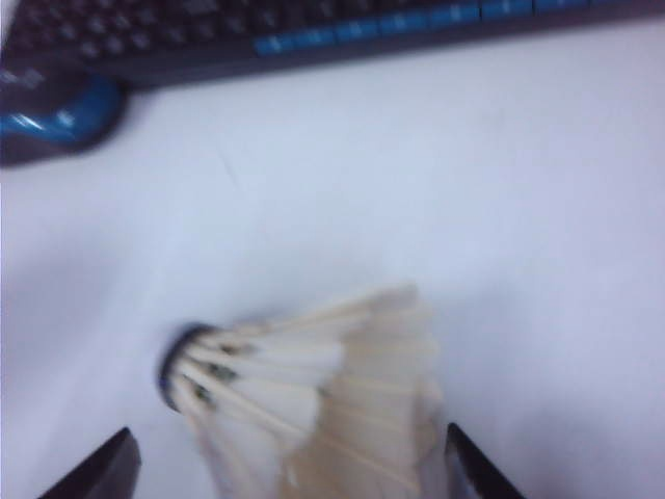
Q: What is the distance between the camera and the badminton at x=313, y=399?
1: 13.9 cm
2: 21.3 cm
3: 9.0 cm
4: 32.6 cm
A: 1
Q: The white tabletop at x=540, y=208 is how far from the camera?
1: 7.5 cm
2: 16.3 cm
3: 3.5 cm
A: 2
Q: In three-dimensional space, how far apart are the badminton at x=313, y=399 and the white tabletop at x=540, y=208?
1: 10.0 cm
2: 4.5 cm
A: 1
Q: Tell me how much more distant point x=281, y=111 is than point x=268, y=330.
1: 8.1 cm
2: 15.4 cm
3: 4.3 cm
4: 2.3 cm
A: 1
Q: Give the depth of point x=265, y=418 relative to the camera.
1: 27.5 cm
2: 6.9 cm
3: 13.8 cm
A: 3
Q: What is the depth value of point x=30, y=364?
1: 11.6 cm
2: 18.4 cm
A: 2
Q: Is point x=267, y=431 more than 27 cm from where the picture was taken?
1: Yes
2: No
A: 2
